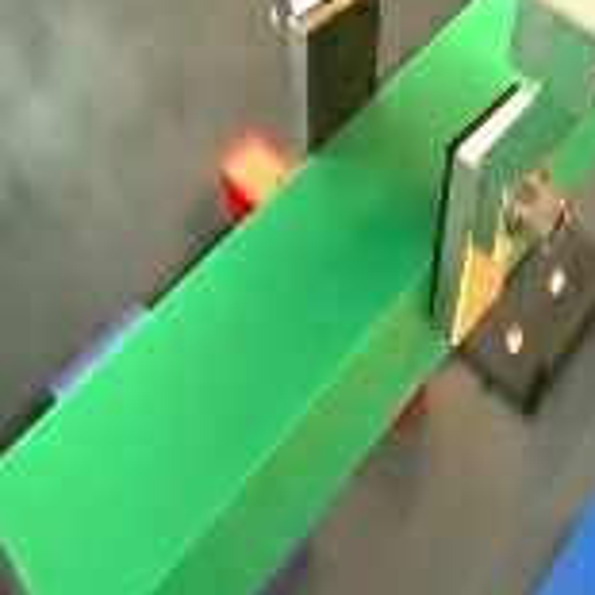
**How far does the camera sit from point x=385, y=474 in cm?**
Somewhere near 35.7 cm.

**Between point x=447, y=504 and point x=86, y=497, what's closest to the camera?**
Point x=86, y=497 sits closer.

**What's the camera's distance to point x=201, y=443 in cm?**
11.0 cm.

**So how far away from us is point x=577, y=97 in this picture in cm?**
About 9.8 cm.

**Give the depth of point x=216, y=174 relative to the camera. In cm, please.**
Maybe 45.3 cm.

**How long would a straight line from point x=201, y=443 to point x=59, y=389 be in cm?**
The distance is about 29.9 cm.

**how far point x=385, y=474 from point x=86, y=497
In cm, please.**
About 27.1 cm.

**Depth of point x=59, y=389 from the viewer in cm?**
Looks like 38.0 cm.

